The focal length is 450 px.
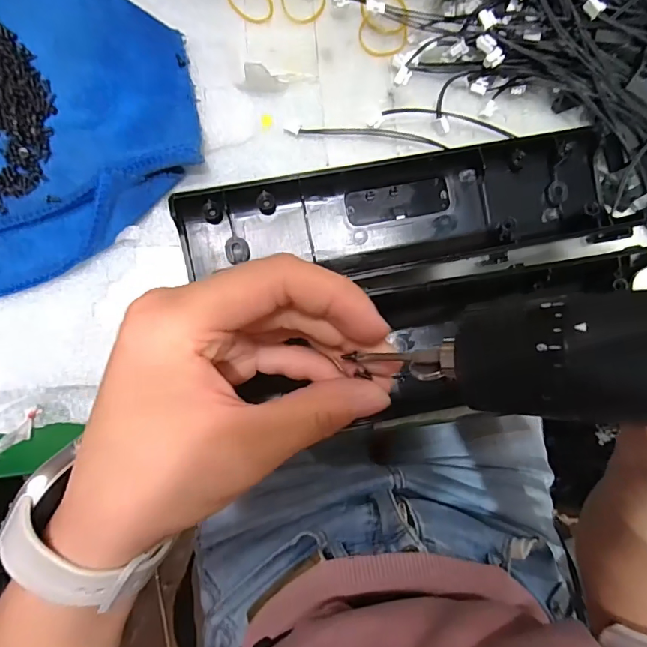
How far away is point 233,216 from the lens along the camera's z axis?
25.6 cm

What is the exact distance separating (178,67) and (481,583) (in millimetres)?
403

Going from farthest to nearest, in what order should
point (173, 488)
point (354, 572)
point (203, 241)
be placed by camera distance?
point (354, 572)
point (203, 241)
point (173, 488)

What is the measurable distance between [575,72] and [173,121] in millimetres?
237

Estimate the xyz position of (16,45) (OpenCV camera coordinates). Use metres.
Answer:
(-0.165, -0.151, 0.256)

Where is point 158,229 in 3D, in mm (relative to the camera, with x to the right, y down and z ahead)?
(-90, -53, 258)

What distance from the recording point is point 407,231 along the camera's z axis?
0.261 m

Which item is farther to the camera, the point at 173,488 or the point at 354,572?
the point at 354,572

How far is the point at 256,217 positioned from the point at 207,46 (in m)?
0.106

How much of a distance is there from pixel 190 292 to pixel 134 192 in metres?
0.141

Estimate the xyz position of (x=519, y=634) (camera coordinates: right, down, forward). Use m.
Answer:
(0.113, 0.179, 0.258)

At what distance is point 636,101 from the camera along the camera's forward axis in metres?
0.248

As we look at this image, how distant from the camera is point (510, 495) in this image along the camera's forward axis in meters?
0.427

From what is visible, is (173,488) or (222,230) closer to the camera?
(173,488)

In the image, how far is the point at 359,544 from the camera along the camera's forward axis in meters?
0.374

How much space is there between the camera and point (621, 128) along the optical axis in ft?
0.840

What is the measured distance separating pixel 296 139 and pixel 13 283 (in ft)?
0.568

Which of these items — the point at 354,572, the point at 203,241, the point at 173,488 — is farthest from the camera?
the point at 354,572

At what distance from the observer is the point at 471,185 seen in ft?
0.855

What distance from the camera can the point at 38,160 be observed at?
255 mm

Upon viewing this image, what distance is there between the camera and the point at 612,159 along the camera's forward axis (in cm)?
26.5

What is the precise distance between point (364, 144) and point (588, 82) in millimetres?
137

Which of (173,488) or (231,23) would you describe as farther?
(231,23)
